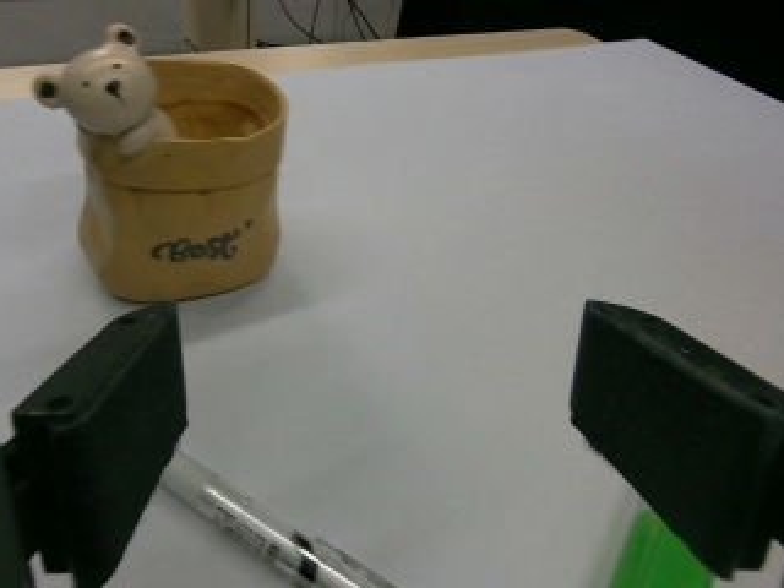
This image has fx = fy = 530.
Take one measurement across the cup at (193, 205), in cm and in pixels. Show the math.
Real span ≈ 9.5 cm
Edge pixels: (147, 60), (222, 293)
Span in the image = √((222 - 147)² + (293 - 60)²) = 245 px
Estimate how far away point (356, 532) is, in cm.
16.6
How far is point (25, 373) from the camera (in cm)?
19.0
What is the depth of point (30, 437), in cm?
6.2
